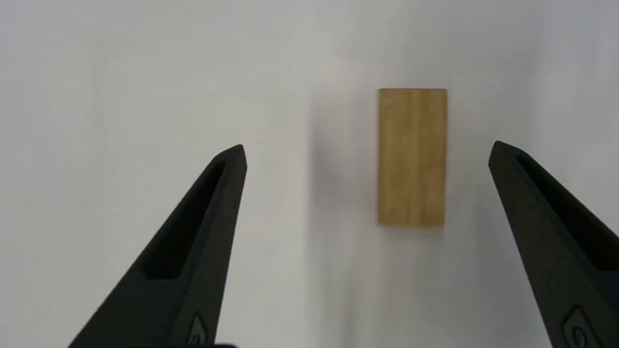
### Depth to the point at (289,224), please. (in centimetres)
Roughly 19.8 centimetres from the viewpoint.

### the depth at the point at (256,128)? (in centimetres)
I'd say 19.6 centimetres.

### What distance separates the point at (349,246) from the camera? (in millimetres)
Maybe 193 millimetres.

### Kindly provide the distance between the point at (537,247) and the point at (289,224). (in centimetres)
Looks like 12.6 centimetres.

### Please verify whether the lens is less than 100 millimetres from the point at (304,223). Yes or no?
No

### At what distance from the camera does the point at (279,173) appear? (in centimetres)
Somewhere near 19.6 centimetres.

